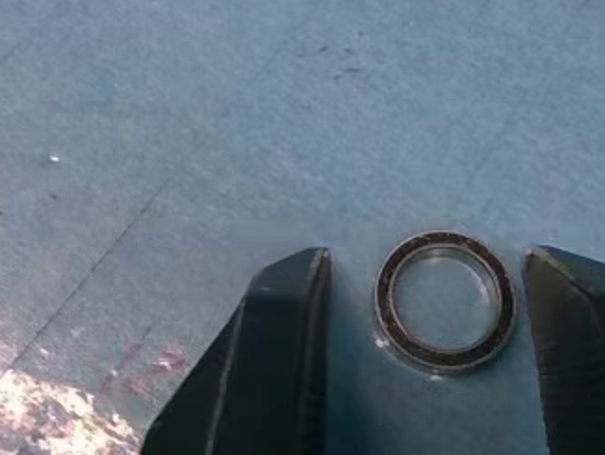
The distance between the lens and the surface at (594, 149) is 12 centimetres.
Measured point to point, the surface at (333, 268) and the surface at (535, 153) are 4 centimetres apart.
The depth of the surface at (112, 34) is 12 centimetres.
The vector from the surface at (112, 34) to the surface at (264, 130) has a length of 3 centimetres.
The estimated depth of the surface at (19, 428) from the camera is 10 centimetres.
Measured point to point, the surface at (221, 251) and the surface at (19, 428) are 4 centimetres apart.
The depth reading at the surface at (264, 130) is 12 centimetres.
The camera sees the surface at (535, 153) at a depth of 12 centimetres.
